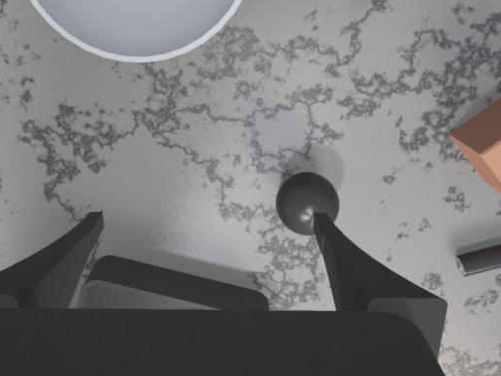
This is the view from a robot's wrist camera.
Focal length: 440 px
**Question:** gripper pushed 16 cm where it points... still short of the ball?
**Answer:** no

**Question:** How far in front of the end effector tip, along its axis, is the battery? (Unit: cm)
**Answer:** 10.3 cm

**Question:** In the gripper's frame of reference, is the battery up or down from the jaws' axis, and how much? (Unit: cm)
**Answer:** down 8.8 cm

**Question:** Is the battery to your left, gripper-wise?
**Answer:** no

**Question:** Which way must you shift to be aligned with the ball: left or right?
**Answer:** right

